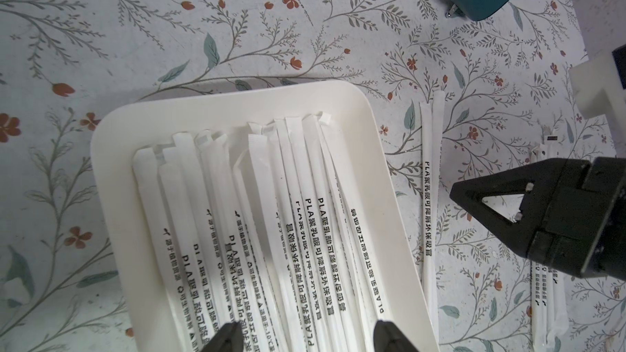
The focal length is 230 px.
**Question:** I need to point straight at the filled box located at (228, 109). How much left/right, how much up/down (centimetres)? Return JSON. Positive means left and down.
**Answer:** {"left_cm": 6.3, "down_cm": -7.0}

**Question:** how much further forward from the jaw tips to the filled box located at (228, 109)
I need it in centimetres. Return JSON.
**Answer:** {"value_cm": 11.1}

